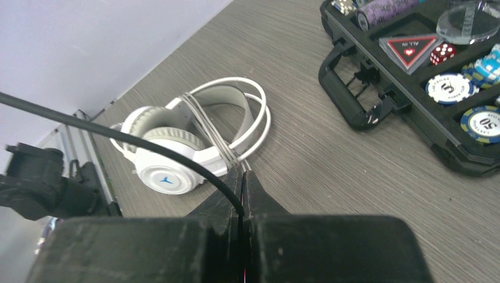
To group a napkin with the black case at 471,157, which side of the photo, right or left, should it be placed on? right
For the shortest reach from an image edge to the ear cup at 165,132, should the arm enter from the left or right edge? left
